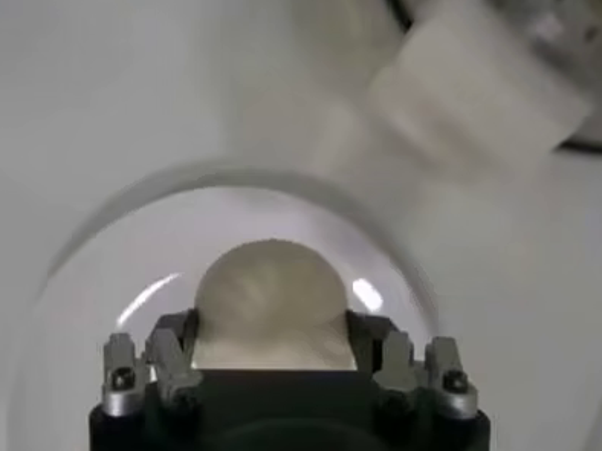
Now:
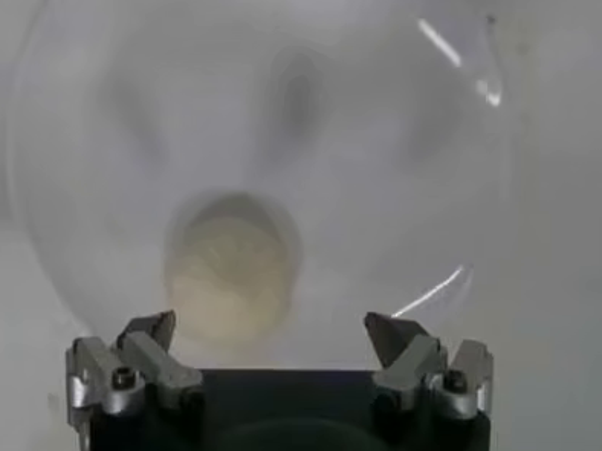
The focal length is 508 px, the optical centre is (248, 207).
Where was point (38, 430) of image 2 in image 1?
out of view
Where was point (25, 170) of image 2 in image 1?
[23, 348]
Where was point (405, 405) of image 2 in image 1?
on the gripper
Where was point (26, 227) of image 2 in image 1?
[2, 389]
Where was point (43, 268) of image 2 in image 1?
[0, 429]
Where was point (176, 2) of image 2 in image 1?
[202, 260]
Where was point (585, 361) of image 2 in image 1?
out of view
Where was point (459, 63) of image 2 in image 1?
hidden
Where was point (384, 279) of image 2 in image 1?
out of view
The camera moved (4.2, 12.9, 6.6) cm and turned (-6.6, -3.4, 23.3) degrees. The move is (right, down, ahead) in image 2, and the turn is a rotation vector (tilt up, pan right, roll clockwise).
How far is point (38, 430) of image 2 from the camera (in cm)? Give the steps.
Same point in image 1: out of view, so can't triangulate
Depth by eye ≈ 32.1 cm
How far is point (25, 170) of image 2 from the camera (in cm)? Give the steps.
Same point in image 1: (23, 348)
Lens distortion: small
Without the rotation = (23, 348) rotated by (6.6, 3.4, -23.3) degrees = (122, 353)
Disparity in y = 353 − 170 = 183 px
Pixels from centre = 353 − 207 = 146 px
Depth = (focal length × move down − pixels from centre × move ahead) ÷ disparity = (508 × 12.9 − 146 × 6.6) ÷ 183 = (6553.2 − 963.6) ÷ 183 = 5589.6 ÷ 183 = 30.5 cm
